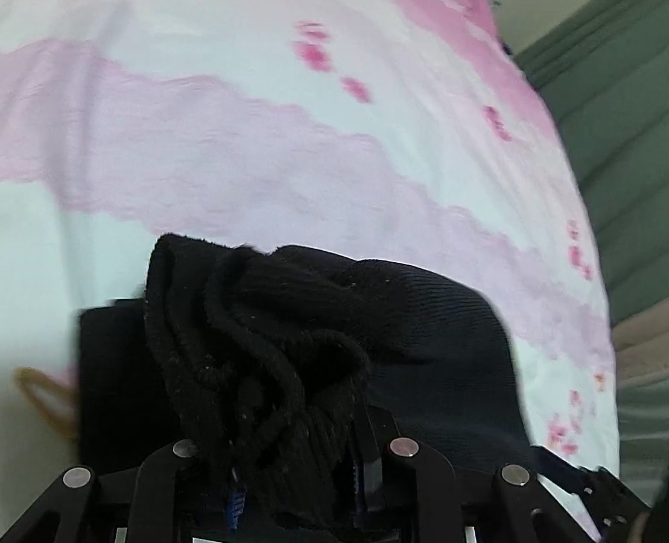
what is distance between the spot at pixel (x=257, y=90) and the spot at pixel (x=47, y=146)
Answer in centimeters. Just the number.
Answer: 16.3
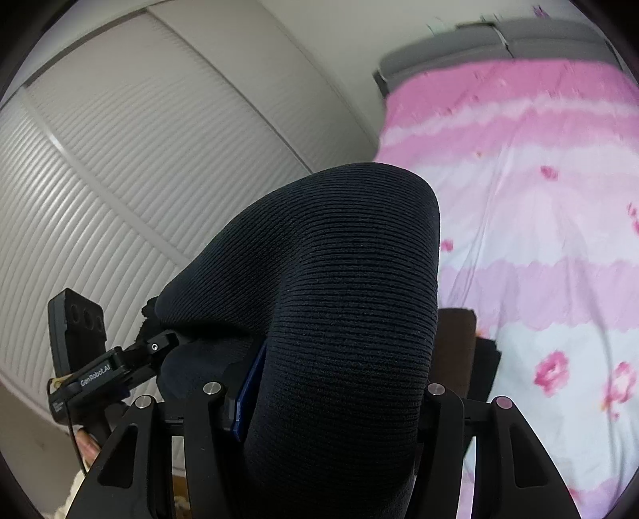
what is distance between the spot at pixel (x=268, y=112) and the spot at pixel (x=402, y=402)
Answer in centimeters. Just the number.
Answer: 163.5
